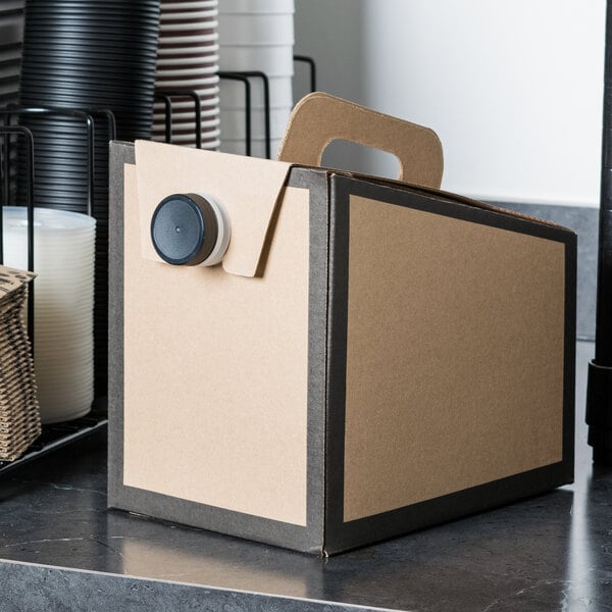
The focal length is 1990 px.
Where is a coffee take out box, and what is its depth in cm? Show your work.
Pixel: (329, 342)
Opposite edges: (113, 305), (570, 383)
Span in the image = √((570 - 113)² + (383 - 305)²) = 464 px
Actual span ≈ 24.8 cm
Depth = focal length × actual span / span in the image = 1990 × 24.8 / 464 = 106.4 cm
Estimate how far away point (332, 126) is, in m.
1.10
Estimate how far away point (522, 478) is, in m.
1.15
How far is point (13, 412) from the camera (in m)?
1.15
